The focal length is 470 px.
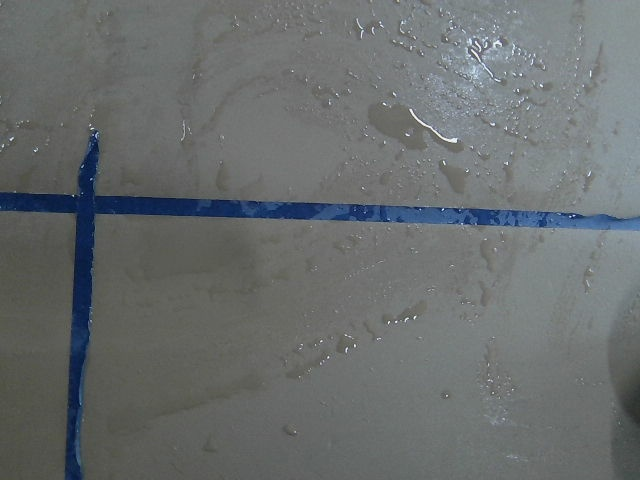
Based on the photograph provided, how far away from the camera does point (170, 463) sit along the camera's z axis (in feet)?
0.837

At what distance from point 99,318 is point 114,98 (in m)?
0.122

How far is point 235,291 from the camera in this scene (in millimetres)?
264

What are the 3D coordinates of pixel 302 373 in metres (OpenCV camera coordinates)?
(-0.010, 0.075, 0.267)

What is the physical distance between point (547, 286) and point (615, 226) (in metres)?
0.062

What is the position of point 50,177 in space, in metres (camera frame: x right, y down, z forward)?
(-0.147, -0.035, 0.252)

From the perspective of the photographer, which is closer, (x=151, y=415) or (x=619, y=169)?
(x=151, y=415)

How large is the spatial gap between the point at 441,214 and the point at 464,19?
124 millimetres

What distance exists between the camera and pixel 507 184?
0.291 meters

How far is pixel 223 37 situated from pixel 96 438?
0.234 m

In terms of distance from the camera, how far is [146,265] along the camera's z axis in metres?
0.258

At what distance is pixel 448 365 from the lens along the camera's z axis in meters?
0.280

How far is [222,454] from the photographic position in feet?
0.850

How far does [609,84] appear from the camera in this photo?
0.304 m

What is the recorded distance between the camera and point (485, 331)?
11.20 inches

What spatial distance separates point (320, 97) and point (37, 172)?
0.533ft

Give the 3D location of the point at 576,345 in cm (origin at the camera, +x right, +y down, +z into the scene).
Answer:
(16.1, 6.5, 29.3)

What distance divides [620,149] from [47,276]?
0.356 metres

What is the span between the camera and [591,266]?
29.6 cm

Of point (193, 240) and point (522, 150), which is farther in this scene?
point (522, 150)
